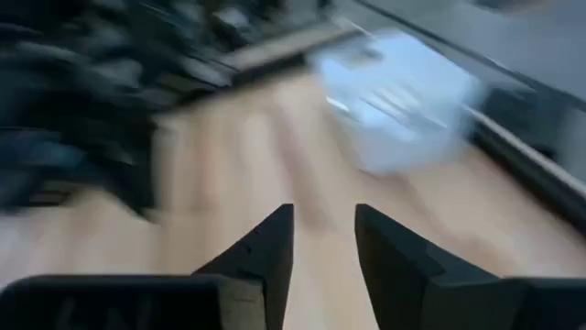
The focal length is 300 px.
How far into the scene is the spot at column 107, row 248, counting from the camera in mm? 356 millimetres
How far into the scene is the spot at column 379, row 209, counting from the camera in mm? 307 millimetres
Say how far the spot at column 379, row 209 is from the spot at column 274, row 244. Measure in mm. 252 millimetres
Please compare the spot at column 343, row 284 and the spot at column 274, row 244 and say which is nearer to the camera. The spot at column 274, row 244
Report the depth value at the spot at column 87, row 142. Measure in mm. 230 millimetres
